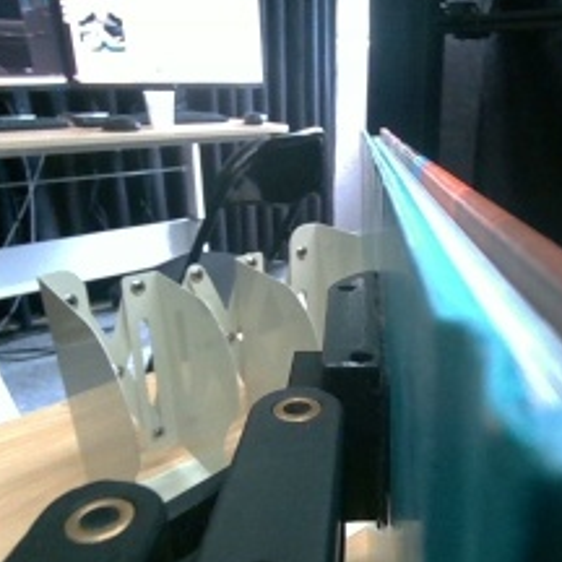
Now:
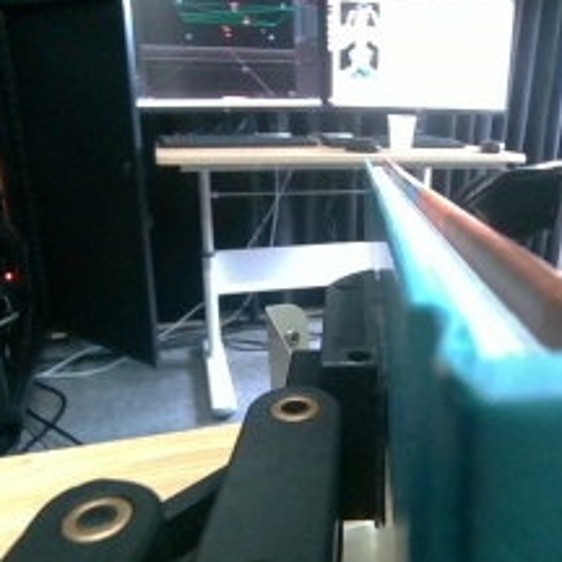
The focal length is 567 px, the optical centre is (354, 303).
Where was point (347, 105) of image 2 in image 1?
[96, 82]
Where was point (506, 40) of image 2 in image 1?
[254, 14]
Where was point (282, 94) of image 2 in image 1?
[16, 72]
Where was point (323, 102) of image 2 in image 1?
[68, 80]
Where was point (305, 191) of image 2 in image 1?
[64, 177]
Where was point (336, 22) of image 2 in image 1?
out of view
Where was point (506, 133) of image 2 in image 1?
[267, 105]
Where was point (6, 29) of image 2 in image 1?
out of view
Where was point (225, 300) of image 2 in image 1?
out of view
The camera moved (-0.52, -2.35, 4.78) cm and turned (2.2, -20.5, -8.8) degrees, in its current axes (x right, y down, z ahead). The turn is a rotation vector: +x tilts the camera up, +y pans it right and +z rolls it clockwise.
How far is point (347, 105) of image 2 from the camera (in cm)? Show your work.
Match in image 1: (96, 82)
Lens distortion: small
Corrected for the turn = (96, 82) rotated by (-2.2, 20.5, 8.8) degrees = (347, 104)
Shift in y = 104 − 105 = -1 px, too small to triangulate
Depth ≈ 184.4 cm
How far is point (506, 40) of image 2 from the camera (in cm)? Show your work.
Match in image 1: (254, 14)
Lens distortion: small
Corrected for the turn = (254, 14) rotated by (-2.2, 20.5, 8.8) degrees = (502, 41)
Shift in x = 502 − 506 = -4 px, too small to triangulate
Depth ≈ 190.0 cm
